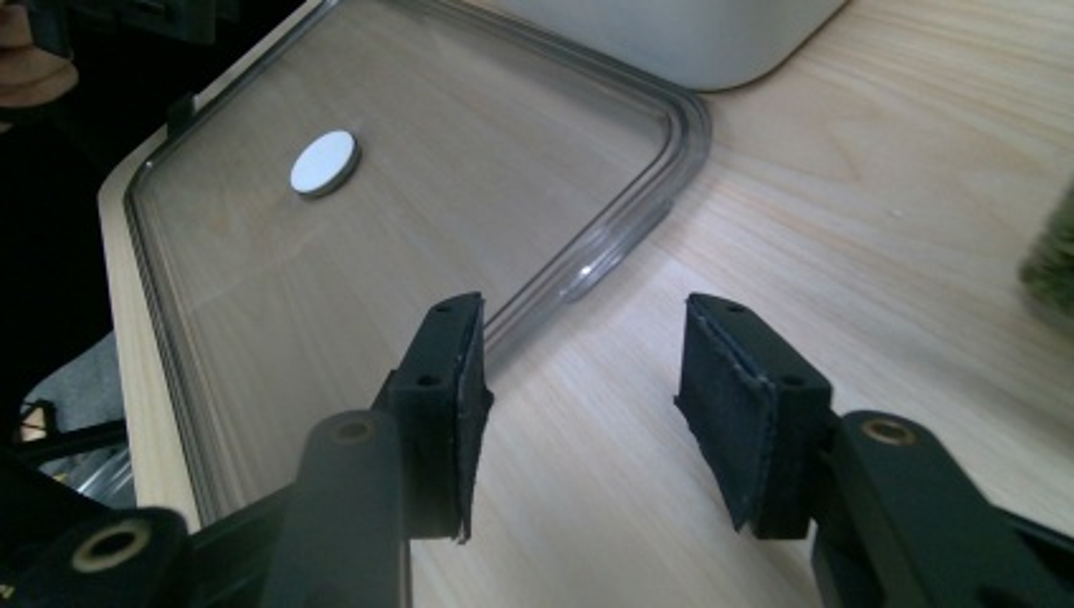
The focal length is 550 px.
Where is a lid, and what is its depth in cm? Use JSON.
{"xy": [535, 148], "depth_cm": 20.1}
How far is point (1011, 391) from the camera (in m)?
0.110
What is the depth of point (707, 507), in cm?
12.2
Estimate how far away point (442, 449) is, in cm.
7.3
